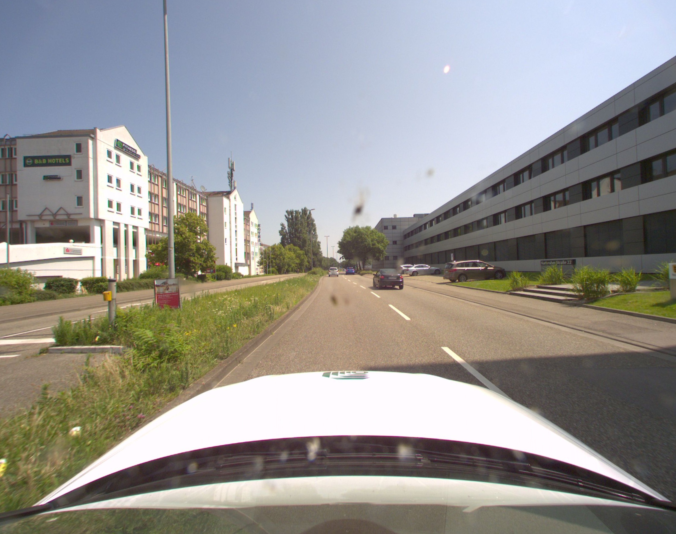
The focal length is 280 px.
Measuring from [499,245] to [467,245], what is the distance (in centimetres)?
776

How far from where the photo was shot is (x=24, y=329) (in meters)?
9.53

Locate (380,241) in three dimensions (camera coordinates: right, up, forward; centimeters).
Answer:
(998, 588, 6650)

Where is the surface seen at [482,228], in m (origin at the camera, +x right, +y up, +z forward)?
(18.88, 4.98, 36.49)

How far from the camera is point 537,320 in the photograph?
25.0 ft

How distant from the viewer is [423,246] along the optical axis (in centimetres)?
6075

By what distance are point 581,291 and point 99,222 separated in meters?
42.0

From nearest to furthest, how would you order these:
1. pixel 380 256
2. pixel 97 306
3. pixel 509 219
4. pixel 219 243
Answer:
pixel 97 306 → pixel 509 219 → pixel 219 243 → pixel 380 256

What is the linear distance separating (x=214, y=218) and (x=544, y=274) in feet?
185

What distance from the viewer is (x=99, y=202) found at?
31636 mm

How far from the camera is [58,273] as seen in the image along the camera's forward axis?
2768 centimetres

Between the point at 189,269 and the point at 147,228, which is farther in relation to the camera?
the point at 147,228

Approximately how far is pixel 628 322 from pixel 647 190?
14.9m

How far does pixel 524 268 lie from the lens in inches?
1054

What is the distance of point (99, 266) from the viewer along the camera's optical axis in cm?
3244

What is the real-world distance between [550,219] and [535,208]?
2301 mm

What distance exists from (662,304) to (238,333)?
33.7 feet

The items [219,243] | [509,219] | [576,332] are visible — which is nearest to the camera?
[576,332]

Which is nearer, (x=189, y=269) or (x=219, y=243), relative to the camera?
(x=189, y=269)

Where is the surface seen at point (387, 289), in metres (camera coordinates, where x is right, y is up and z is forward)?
(3.34, -1.52, 19.04)

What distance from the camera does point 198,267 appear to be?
34930mm

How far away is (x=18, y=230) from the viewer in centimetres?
3234

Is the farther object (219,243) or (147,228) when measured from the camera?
(219,243)
